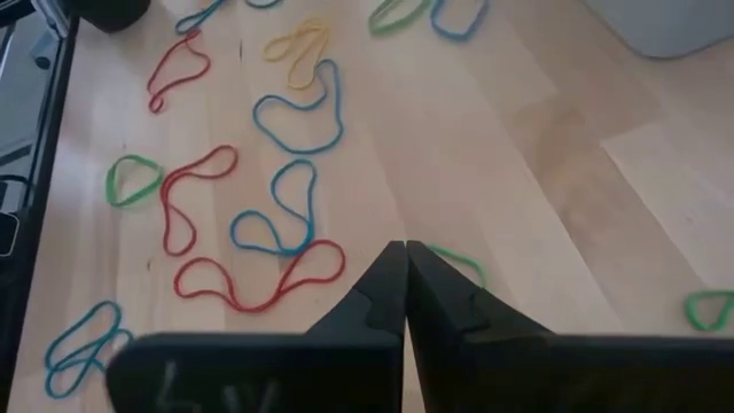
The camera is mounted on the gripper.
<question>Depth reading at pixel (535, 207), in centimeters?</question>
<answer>About 23.9cm from the camera.</answer>
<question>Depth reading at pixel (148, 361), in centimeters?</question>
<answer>About 3.4cm from the camera.</answer>
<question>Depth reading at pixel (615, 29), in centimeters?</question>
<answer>About 27.6cm from the camera.</answer>
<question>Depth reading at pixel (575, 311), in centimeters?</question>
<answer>About 20.7cm from the camera.</answer>
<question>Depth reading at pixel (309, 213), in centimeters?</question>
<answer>About 28.1cm from the camera.</answer>
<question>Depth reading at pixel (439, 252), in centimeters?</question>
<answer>About 24.2cm from the camera.</answer>
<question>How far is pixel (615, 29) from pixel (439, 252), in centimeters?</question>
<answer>I get 21.6cm.</answer>
